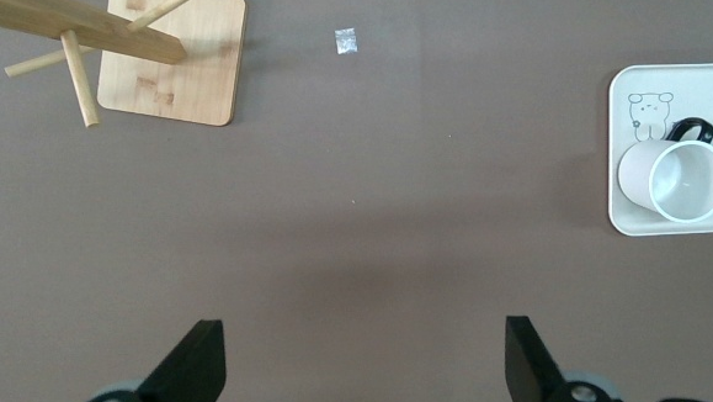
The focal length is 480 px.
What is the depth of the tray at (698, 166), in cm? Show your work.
Actual size ≈ 22.0 cm
Endpoints: (698, 64), (698, 232)
Apparent size = 232 - 64 = 168 px
Depth = focal length · actual size / apparent size = 480 · 22.0 / 168 = 62.9 cm
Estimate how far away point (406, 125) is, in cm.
60.4
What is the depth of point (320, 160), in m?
0.603
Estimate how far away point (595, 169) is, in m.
0.619
